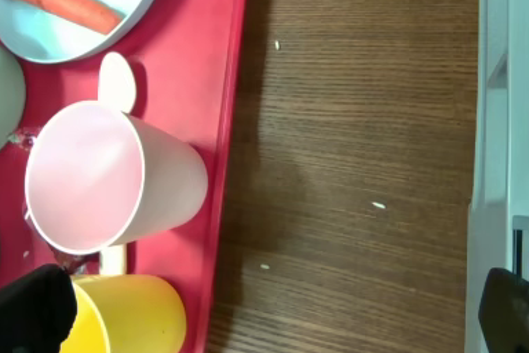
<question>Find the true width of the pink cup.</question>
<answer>3.5 inches wide.</answer>
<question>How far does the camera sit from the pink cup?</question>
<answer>11.1 inches from the camera.</answer>
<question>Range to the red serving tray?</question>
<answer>It's 12.4 inches away.</answer>
